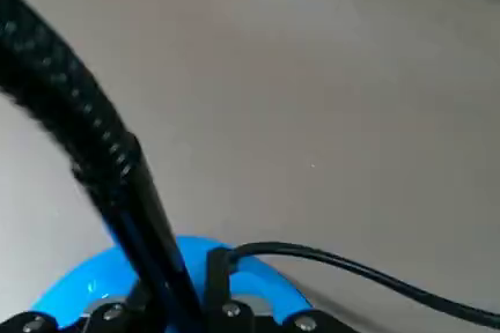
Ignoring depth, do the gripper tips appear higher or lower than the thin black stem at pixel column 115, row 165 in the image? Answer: lower
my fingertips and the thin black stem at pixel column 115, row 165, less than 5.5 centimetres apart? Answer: no
